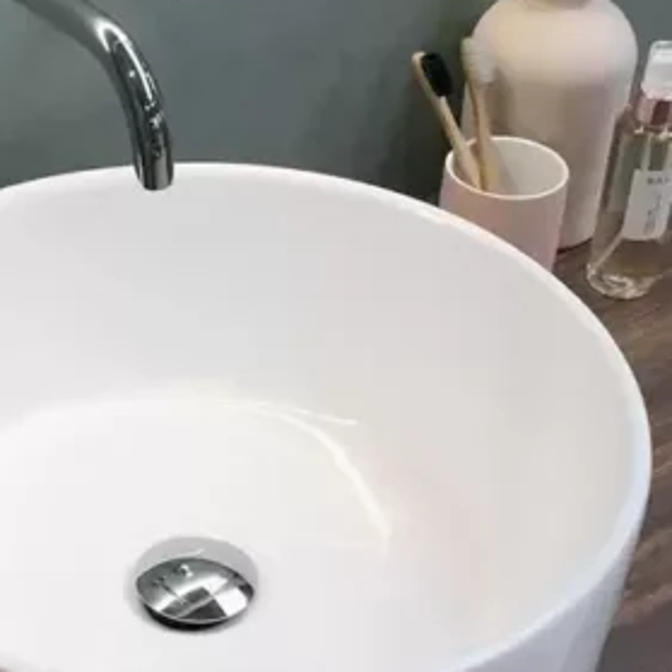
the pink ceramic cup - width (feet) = 0.2
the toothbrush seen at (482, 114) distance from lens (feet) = 4.7
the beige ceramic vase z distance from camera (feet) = 4.7
